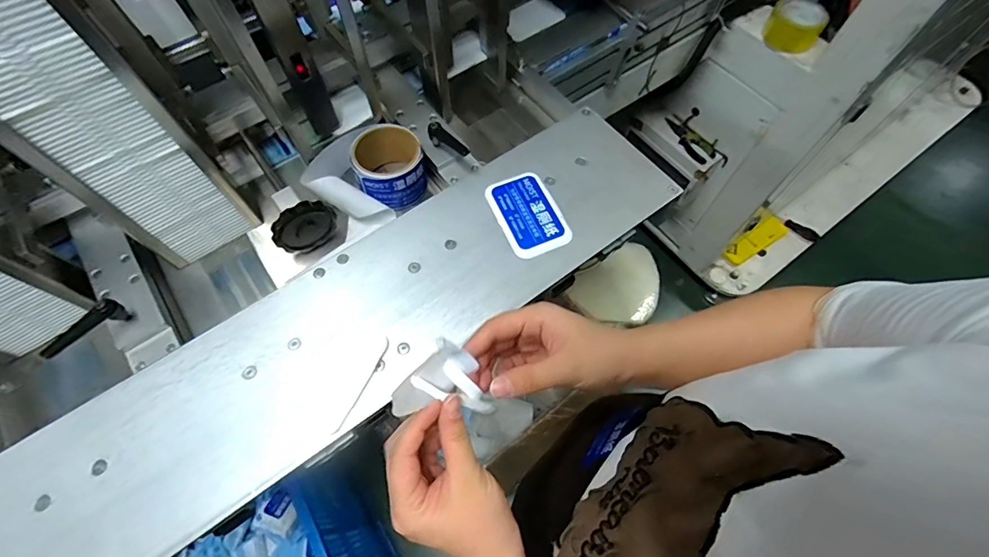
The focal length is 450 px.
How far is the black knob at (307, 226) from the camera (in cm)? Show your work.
Endpoints: (270, 226), (335, 226)
True size ≈ 7.7 cm
Apparent size = 335 - 270 = 65 px
Distance = focal length × true size / apparent size = 450 × 7.7 / 65 = 53.3 cm
